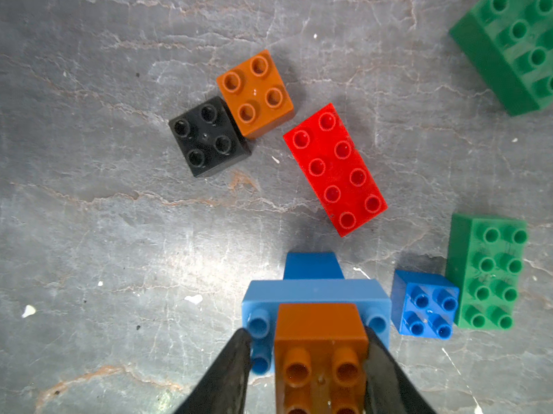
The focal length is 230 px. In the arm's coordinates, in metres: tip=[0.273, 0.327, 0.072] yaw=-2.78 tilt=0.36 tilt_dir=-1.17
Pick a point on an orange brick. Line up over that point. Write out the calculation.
Orange brick: at (252, 87)
Going straight down, the gripper lands at: (305, 338)
Error right in the picture ≈ -0.030 m
Error up in the picture ≈ 0.107 m
Picture right, in the arm's axes = (cos(yaw), sin(yaw)) = (cos(-2.78), sin(-2.78)) = (-0.935, -0.354)
Picture up, in the arm's axes = (-sin(yaw), cos(yaw)) = (0.354, -0.935)
Move = error right * picture right + error up * picture up = -0.030 * (-0.935, -0.354) + 0.107 * (0.354, -0.935) = (0.066, -0.089) m
Goal = tip + move = (0.273, 0.327) + (0.066, -0.089) = (0.339, 0.238) m
Length of the move = sqrt(0.066^2 + (-0.089)^2) = 0.111 m
Lined up to begin with (within 0.02 m)? 0.111 >= 0.02, so no
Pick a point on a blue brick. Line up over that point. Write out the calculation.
Blue brick: at (424, 295)
Going straight down, the gripper lands at: (305, 338)
Error right in the picture ≈ 0.069 m
Error up in the picture ≈ -0.001 m
Picture right, in the arm's axes = (cos(yaw), sin(yaw)) = (cos(-2.78), sin(-2.78)) = (-0.935, -0.354)
Picture up, in the arm's axes = (-sin(yaw), cos(yaw)) = (0.354, -0.935)
Move = error right * picture right + error up * picture up = 0.069 * (-0.935, -0.354) + (-0.001) * (0.354, -0.935) = (-0.065, -0.023) m
Goal = tip + move = (0.273, 0.327) + (-0.065, -0.023) = (0.208, 0.304) m
Length of the move = sqrt((-0.065)^2 + (-0.023)^2) = 0.069 m
Lined up to begin with (within 0.02 m)? 0.069 >= 0.02, so no
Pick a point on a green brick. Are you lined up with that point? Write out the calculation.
Green brick: at (514, 38)
Going straight down, the gripper lands at: (305, 338)
Error right in the picture ≈ 0.103 m
Error up in the picture ≈ 0.127 m
Picture right, in the arm's axes = (cos(yaw), sin(yaw)) = (cos(-2.78), sin(-2.78)) = (-0.935, -0.354)
Picture up, in the arm's axes = (-sin(yaw), cos(yaw)) = (0.354, -0.935)
Move = error right * picture right + error up * picture up = 0.103 * (-0.935, -0.354) + 0.127 * (0.354, -0.935) = (-0.051, -0.155) m
Goal = tip + move = (0.273, 0.327) + (-0.051, -0.155) = (0.222, 0.172) m
Length of the move = sqrt((-0.051)^2 + (-0.155)^2) = 0.163 m
Lined up (within 0.02 m)? 0.163 >= 0.02, so no
